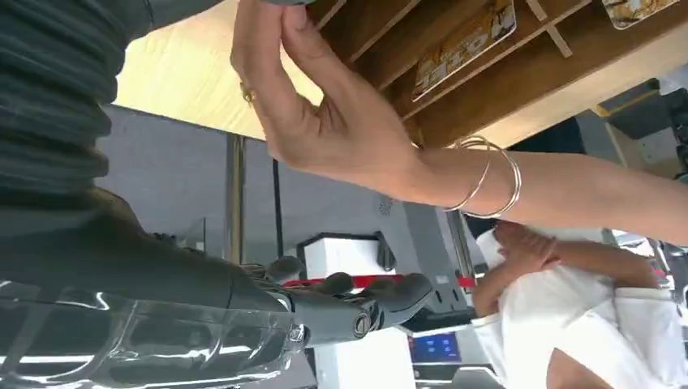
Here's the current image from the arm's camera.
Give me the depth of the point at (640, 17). Roughly 14.4 cm.
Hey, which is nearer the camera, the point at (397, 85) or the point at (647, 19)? The point at (647, 19), it seems.
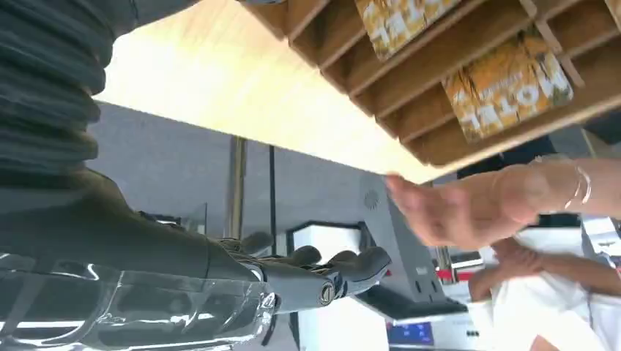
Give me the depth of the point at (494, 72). Roughly 16.7 cm.
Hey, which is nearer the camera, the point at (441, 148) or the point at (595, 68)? The point at (595, 68), it seems.
